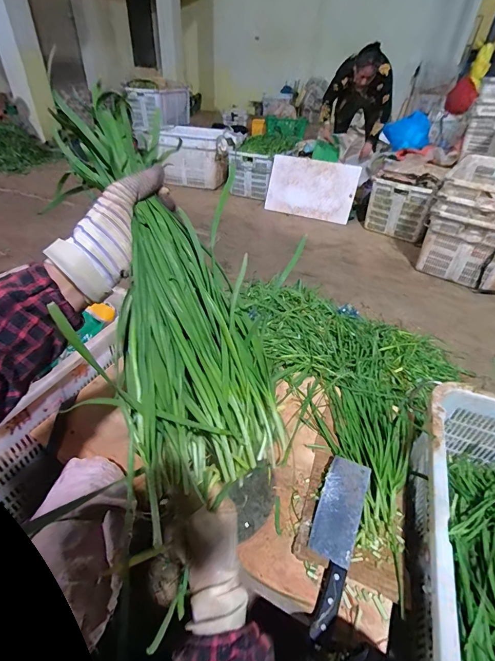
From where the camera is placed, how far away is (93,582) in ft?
1.44

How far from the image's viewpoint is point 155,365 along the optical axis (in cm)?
32.4

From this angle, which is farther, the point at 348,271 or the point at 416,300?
the point at 348,271

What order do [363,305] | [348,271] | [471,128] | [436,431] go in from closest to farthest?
1. [436,431]
2. [363,305]
3. [348,271]
4. [471,128]

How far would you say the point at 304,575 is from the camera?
0.50 metres

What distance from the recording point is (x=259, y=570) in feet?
1.65

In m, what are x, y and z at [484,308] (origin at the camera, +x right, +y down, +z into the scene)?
(1.073, -0.100, 1.461)

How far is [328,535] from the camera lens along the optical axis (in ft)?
1.73

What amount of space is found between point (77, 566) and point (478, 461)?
82.8cm

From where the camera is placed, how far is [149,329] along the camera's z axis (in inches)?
12.80

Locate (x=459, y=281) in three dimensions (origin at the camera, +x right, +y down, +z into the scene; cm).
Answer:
(105.8, -24.3, 161.3)

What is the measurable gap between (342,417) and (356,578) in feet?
0.95

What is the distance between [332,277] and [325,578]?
1.38 m

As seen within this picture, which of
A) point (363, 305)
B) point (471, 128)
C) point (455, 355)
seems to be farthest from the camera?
point (471, 128)

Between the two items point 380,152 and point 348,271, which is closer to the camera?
point 348,271

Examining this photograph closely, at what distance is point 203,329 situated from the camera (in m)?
0.34

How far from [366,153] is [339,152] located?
29.2cm

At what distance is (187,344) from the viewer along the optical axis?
339 millimetres

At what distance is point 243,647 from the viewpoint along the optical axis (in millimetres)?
281

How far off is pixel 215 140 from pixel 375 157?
120.8cm

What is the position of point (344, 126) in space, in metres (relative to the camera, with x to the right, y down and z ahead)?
(0.734, -1.545, 2.443)

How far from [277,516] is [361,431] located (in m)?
0.25

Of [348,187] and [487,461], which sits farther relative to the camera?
[348,187]
